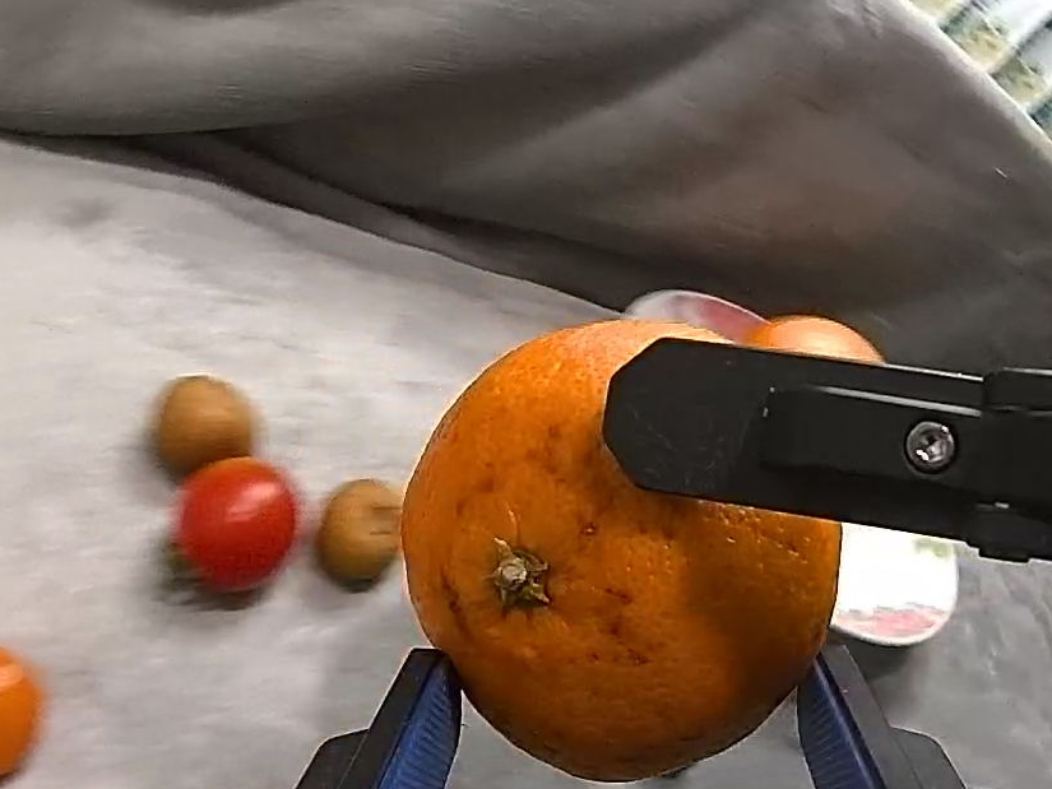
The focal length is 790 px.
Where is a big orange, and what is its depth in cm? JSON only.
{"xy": [613, 625], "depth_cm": 9.8}
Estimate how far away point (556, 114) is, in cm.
27.6
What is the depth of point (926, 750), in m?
0.091
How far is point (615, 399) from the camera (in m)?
0.093
